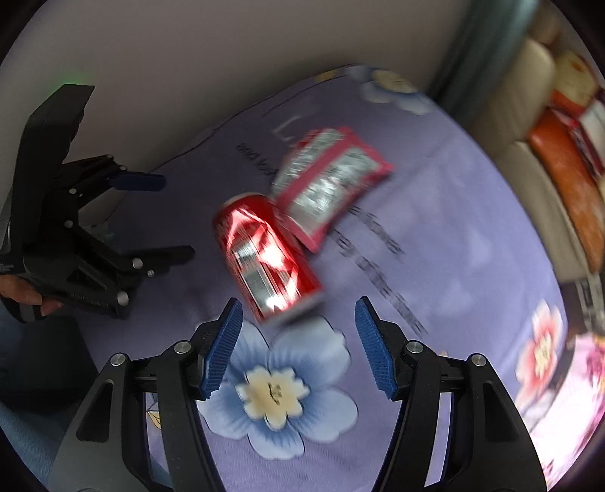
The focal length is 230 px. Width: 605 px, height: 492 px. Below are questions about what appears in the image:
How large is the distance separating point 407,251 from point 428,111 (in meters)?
0.20

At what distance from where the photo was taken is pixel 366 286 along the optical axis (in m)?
0.20

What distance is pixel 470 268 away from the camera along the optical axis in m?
0.20

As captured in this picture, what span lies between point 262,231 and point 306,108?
172mm

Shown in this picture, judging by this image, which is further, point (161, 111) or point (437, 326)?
point (161, 111)

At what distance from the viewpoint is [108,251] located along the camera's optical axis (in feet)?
0.38

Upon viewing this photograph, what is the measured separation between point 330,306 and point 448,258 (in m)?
0.13

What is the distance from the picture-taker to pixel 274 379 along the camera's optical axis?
18.2 cm

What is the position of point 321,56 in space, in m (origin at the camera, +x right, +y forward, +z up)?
(0.038, 0.294, 0.310)

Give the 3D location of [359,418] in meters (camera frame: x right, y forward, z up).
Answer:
(0.057, 0.170, -0.164)

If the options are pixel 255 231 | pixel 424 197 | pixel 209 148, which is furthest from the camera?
pixel 209 148

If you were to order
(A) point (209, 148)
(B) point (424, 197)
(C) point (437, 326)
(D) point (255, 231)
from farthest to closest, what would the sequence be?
(A) point (209, 148) → (B) point (424, 197) → (C) point (437, 326) → (D) point (255, 231)

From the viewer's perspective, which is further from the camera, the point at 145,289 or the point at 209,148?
the point at 209,148

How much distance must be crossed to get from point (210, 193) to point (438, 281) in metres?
0.24

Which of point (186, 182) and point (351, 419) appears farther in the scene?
point (186, 182)

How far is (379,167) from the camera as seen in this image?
8.25 inches

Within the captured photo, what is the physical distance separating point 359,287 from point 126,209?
10.81 inches

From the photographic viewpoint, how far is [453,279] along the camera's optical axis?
0.638 ft

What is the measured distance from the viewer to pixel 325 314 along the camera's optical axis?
0.19 meters

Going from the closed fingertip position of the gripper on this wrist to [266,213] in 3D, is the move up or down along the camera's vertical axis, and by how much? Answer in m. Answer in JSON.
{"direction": "up", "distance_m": 0.060}

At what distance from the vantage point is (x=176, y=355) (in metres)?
0.06

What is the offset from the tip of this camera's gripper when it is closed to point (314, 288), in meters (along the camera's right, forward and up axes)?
(0.010, 0.032, 0.005)

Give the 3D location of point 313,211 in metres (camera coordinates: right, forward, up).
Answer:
(0.012, 0.193, 0.027)

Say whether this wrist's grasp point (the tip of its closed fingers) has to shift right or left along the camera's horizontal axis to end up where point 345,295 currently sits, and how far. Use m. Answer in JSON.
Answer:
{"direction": "right", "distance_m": 0.039}

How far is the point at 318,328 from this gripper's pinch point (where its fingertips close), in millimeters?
73

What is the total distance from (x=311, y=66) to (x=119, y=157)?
319mm

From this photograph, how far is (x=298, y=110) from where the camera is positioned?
243 millimetres
